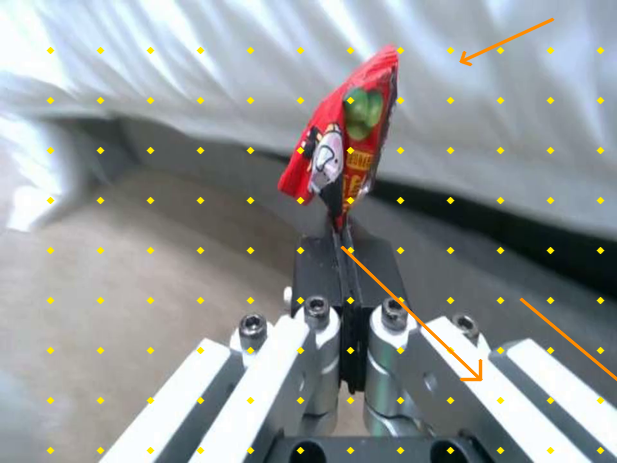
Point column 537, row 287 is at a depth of 34 cm.
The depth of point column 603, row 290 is 31 cm.
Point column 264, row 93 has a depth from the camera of 36 cm.
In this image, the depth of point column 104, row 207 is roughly 80 cm.
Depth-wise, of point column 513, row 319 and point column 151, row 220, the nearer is point column 513, row 319.
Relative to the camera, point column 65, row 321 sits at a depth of 60 cm.
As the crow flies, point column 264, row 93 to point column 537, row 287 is 34 cm.
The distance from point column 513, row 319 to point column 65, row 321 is 75 cm.
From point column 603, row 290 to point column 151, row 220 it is 80 cm.
